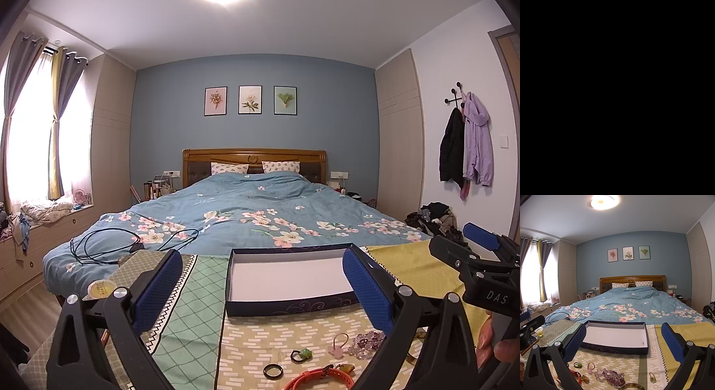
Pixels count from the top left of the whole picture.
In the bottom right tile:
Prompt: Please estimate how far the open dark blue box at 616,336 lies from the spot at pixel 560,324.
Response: ~0.4 metres

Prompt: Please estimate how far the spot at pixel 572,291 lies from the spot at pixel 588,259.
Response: ~1.1 metres

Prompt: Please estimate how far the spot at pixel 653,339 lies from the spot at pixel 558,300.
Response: ~2.7 metres

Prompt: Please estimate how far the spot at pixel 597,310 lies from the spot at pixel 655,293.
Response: ~1.3 metres

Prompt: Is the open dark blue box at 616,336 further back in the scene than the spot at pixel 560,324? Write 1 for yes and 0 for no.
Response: 0

